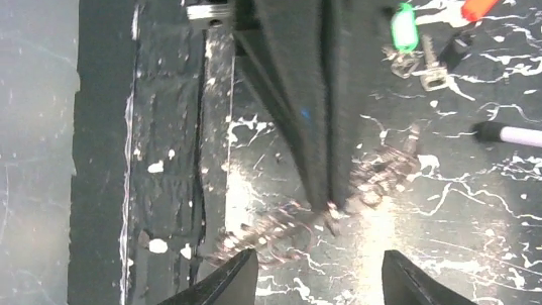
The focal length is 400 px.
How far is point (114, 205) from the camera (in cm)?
38.0
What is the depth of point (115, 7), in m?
0.379
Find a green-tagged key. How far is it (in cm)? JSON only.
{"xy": [402, 25], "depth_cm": 37.7}
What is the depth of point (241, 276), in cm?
12.3
